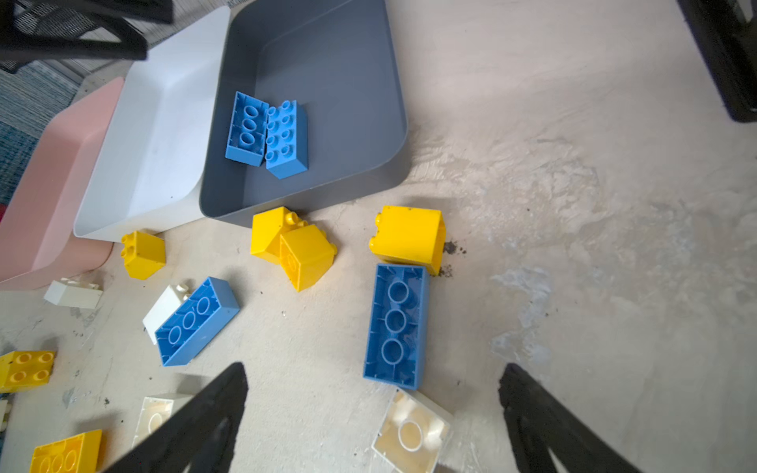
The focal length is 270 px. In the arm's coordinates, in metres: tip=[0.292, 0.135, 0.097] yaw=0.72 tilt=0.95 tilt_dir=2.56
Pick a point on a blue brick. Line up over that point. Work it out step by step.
Blue brick: at (395, 352)
Where the gripper would land: (410, 378)
Gap right in the picture ≈ -0.011 m
Gap up in the picture ≈ 0.013 m
Picture right, in the arm's axes = (cos(yaw), sin(yaw)) = (cos(0.72), sin(0.72)) = (0.752, 0.659)
Picture up, in the arm's axes = (-sin(yaw), cos(yaw)) = (-0.659, 0.752)
Move = gap right × picture right + gap up × picture up = -0.011 × (0.752, 0.659) + 0.013 × (-0.659, 0.752) = (-0.017, 0.003) m
Goal = tip + move = (0.292, 0.135) + (-0.017, 0.003) = (0.275, 0.138) m
Distance to move = √((-0.017)² + 0.003²) = 0.017 m
Already lined up (within 0.02 m)? 0.017 < 0.02, so yes
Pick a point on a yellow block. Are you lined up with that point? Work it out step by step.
Yellow block: at (408, 240)
Where the gripper would land: (410, 378)
Gap right in the picture ≈ 0.006 m
Gap up in the picture ≈ 0.071 m
Picture right, in the arm's axes = (cos(yaw), sin(yaw)) = (cos(0.72), sin(0.72)) = (0.752, 0.659)
Picture up, in the arm's axes = (-sin(yaw), cos(yaw)) = (-0.659, 0.752)
Move = gap right × picture right + gap up × picture up = 0.006 × (0.752, 0.659) + 0.071 × (-0.659, 0.752) = (-0.042, 0.057) m
Goal = tip + move = (0.292, 0.135) + (-0.042, 0.057) = (0.250, 0.192) m
Distance to move = √((-0.042)² + 0.057²) = 0.071 m
Lined up (within 0.02 m)? 0.071 ≥ 0.02, so no
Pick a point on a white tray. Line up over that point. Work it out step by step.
White tray: at (143, 189)
Where the gripper would land: (410, 378)
Gap right in the picture ≈ -0.335 m
Gap up in the picture ≈ 0.198 m
Picture right, in the arm's axes = (cos(yaw), sin(yaw)) = (cos(0.72), sin(0.72)) = (0.752, 0.659)
Picture up, in the arm's axes = (-sin(yaw), cos(yaw)) = (-0.659, 0.752)
Move = gap right × picture right + gap up × picture up = -0.335 × (0.752, 0.659) + 0.198 × (-0.659, 0.752) = (-0.382, -0.072) m
Goal = tip + move = (0.292, 0.135) + (-0.382, -0.072) = (-0.090, 0.063) m
Distance to move = √((-0.382)² + (-0.072)²) = 0.389 m
Already lined up (within 0.02 m)? 0.389 ≥ 0.02, so no
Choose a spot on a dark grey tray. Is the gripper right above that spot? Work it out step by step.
Dark grey tray: at (311, 53)
Where the gripper would land: (410, 378)
Gap right in the picture ≈ -0.097 m
Gap up in the picture ≈ 0.314 m
Picture right, in the arm's axes = (cos(yaw), sin(yaw)) = (cos(0.72), sin(0.72)) = (0.752, 0.659)
Picture up, in the arm's axes = (-sin(yaw), cos(yaw)) = (-0.659, 0.752)
Move = gap right × picture right + gap up × picture up = -0.097 × (0.752, 0.659) + 0.314 × (-0.659, 0.752) = (-0.280, 0.172) m
Goal = tip + move = (0.292, 0.135) + (-0.280, 0.172) = (0.012, 0.307) m
Distance to move = √((-0.280)² + 0.172²) = 0.329 m
Lined up (within 0.02 m)? 0.329 ≥ 0.02, so no
